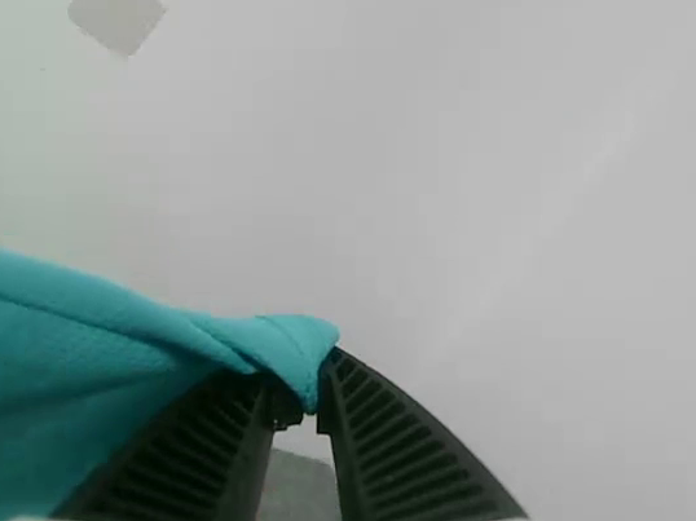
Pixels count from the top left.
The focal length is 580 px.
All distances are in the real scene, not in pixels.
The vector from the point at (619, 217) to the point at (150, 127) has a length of twenty inches.
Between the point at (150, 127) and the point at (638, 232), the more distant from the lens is the point at (638, 232).
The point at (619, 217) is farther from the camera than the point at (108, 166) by five inches.
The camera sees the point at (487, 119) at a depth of twenty-five inches.
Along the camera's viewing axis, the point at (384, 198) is twenty-five inches out.
